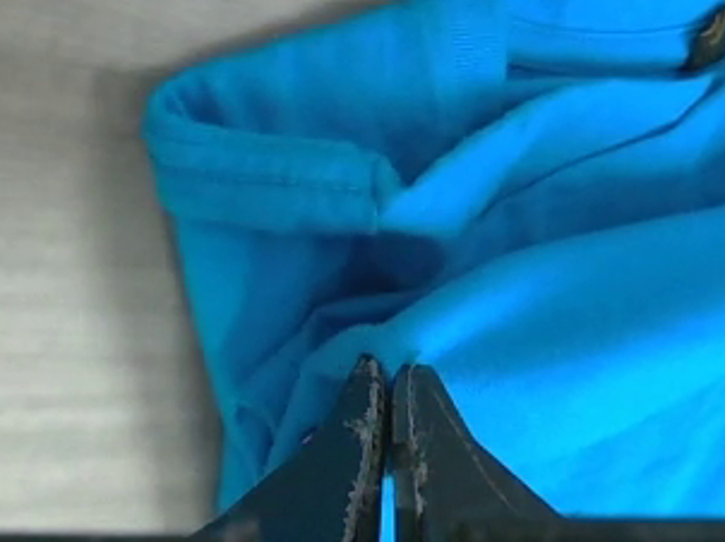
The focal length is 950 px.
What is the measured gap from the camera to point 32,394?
189mm

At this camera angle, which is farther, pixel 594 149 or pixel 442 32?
pixel 594 149

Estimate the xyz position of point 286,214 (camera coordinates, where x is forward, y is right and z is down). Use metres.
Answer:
(0.182, -0.014, -0.011)

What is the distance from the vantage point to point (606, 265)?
0.648 ft

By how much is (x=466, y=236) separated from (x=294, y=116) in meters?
0.047

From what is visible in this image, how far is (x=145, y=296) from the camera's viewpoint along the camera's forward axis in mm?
194

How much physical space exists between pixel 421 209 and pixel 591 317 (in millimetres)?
41

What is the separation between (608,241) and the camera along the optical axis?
20.2cm

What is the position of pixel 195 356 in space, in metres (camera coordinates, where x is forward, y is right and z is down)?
(0.206, -0.036, 0.018)

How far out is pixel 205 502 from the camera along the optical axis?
0.729 ft

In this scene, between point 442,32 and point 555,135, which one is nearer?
point 442,32

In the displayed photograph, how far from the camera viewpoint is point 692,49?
0.240 metres

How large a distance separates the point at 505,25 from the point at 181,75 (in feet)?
0.229

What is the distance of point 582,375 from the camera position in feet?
0.598

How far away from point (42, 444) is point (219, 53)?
0.086 metres

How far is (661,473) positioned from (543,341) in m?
0.112

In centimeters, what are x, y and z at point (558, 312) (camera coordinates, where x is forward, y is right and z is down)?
(18.5, 3.9, 0.8)

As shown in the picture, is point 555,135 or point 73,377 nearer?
point 73,377

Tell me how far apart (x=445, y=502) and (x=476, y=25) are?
0.434 ft

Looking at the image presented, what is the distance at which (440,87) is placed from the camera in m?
0.199

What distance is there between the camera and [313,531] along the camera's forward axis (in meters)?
0.081
